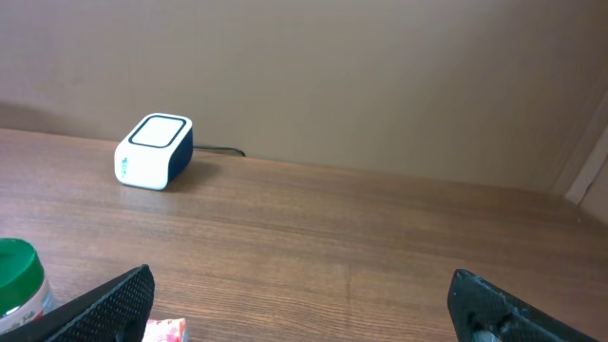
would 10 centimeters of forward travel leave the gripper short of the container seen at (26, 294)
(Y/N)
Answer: N
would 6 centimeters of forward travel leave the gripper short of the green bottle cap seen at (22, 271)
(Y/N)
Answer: Y
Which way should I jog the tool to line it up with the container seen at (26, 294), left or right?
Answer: left
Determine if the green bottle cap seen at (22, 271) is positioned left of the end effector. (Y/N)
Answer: Y
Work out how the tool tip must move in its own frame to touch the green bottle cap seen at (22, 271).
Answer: left: 19.5 centimeters, then down: 8.1 centimeters, then forward: 9.1 centimeters
